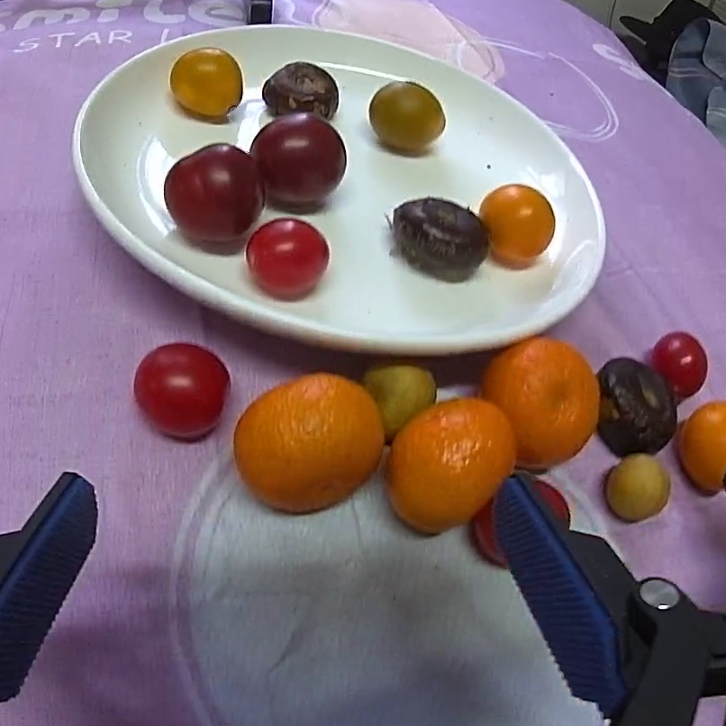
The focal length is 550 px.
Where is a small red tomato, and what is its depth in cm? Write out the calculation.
Position in the image: (178, 385)
Edges: (134, 376), (224, 403)
Span in pixels = sqrt((224 - 134)**2 + (403 - 376)**2) = 94 px
True span ~ 3.0 cm
Distance = focal length * true span / span in pixels = 550 * 3.0 / 94 = 17.6 cm
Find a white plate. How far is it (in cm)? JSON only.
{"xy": [369, 304], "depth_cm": 21.7}
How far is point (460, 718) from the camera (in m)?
0.133
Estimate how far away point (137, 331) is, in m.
0.204
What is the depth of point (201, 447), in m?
0.181
